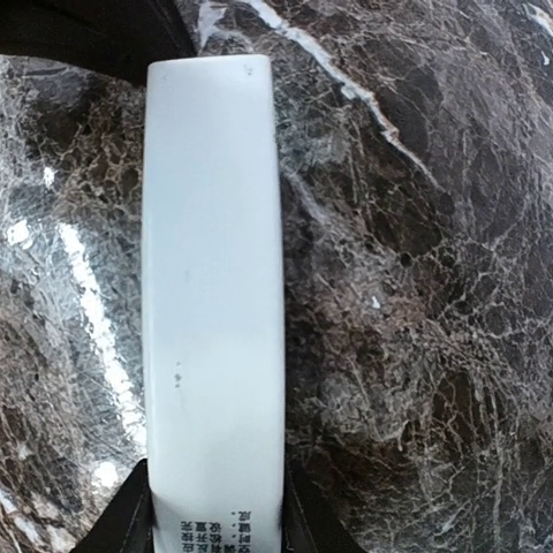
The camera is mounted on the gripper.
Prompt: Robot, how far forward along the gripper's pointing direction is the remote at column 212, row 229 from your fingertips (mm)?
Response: 12mm from the fingertips.

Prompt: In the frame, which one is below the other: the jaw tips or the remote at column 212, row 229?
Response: In the frame, the jaw tips are below the remote at column 212, row 229.

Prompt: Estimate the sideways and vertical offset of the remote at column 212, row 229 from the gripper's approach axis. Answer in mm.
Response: It's 2mm left and 62mm up.

